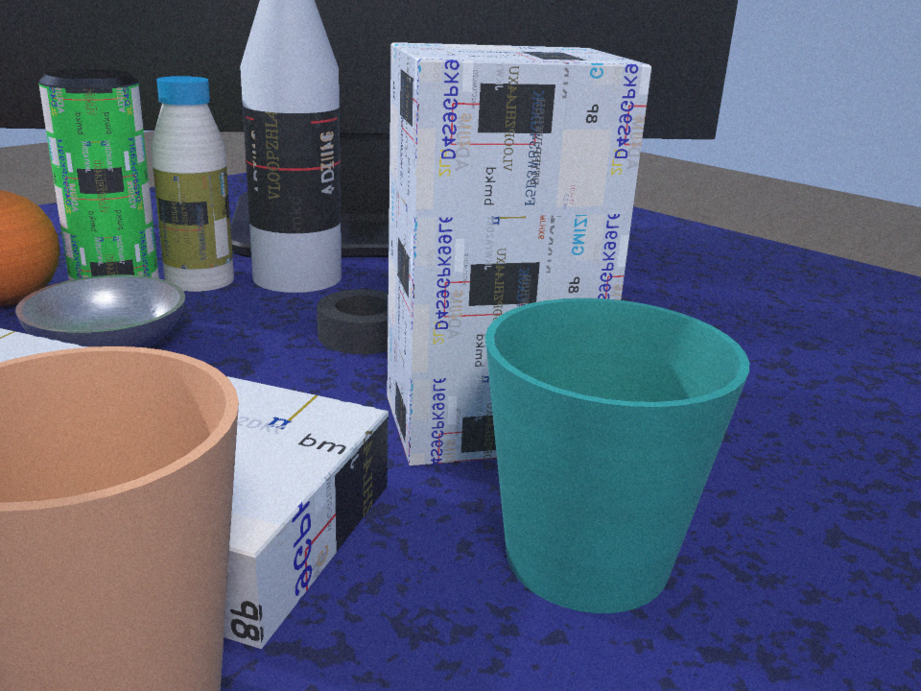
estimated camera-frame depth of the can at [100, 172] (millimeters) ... 488
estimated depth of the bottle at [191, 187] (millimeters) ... 524
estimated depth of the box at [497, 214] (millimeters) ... 332
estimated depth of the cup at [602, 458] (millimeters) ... 256
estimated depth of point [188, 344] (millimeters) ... 477
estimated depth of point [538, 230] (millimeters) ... 339
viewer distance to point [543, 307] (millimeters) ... 316
